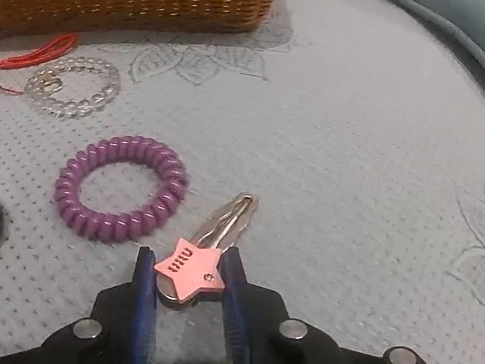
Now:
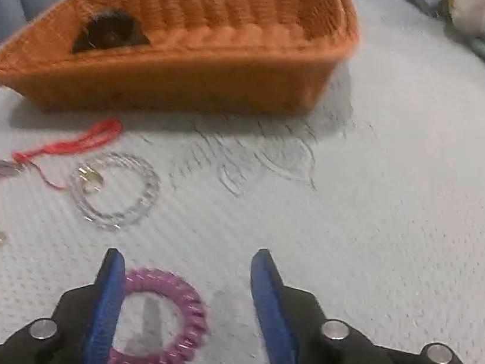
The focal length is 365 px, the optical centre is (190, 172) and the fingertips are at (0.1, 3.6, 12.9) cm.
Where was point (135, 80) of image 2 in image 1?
out of view
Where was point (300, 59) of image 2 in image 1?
out of view
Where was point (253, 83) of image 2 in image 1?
out of view
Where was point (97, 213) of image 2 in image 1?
[58, 106]
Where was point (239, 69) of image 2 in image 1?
out of view
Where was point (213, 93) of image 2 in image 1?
[167, 6]
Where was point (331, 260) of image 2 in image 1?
[292, 130]
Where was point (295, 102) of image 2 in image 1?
[243, 17]
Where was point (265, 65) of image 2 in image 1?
out of view
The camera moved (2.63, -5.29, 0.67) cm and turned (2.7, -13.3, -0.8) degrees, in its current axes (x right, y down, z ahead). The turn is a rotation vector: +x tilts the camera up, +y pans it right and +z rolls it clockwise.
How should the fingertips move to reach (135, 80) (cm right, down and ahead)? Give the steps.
Same point in image 1: out of view, so can't triangulate
Estimated depth ≈ 23.0 cm
Right of the camera ≈ -3.6 cm
Down from the camera ≈ -6.0 cm
Offset = (right, down, depth) - fingertips = (-3.6, -6.0, 23.0) - (0.1, 3.6, 12.9) = (-3.7, -9.6, 10.1) cm
If I closed now, would that point be between the fingertips? no
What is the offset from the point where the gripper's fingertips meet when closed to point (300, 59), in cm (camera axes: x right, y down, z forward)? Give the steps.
Same point in image 1: out of view, so can't triangulate
Estimated depth ≈ 17.4 cm
Right of the camera ≈ 5.6 cm
Down from the camera ≈ -5.8 cm
Offset = (right, down, depth) - fingertips = (5.6, -5.8, 17.4) - (0.1, 3.6, 12.9) = (5.5, -9.4, 4.5) cm
If I closed now, would that point be between the fingertips? no
